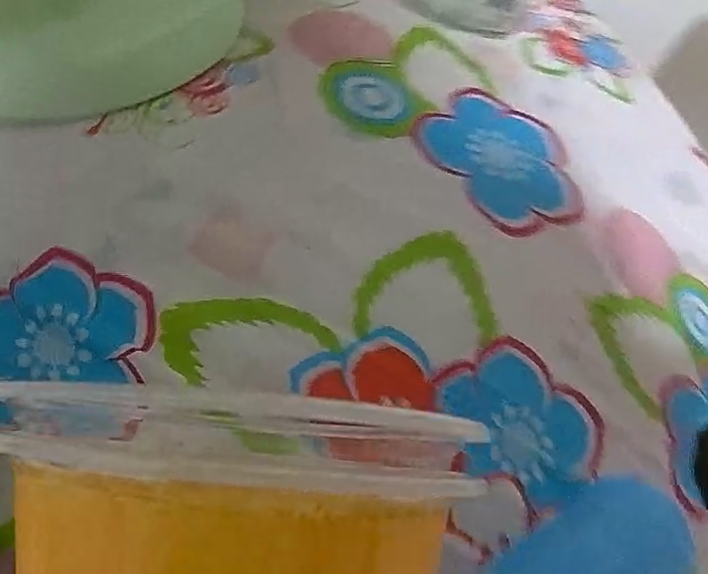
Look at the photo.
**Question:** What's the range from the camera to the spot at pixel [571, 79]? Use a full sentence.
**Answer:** Measured from the camera, the spot at pixel [571, 79] is 35.6 cm away.

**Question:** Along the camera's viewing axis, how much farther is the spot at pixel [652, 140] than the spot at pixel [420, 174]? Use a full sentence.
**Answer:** Compared with the spot at pixel [420, 174], the spot at pixel [652, 140] is farther from the lens by 6.8 cm.

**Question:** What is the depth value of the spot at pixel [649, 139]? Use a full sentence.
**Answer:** Looking through the camera, the spot at pixel [649, 139] is about 34.6 cm away.

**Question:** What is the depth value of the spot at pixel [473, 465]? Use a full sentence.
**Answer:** Looking through the camera, the spot at pixel [473, 465] is about 21.2 cm away.

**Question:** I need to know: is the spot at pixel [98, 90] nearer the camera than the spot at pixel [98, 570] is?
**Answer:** Nope

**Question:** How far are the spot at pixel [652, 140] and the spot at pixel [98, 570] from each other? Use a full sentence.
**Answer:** The distance separating the spot at pixel [652, 140] and the spot at pixel [98, 570] is roughly 38.4 cm.

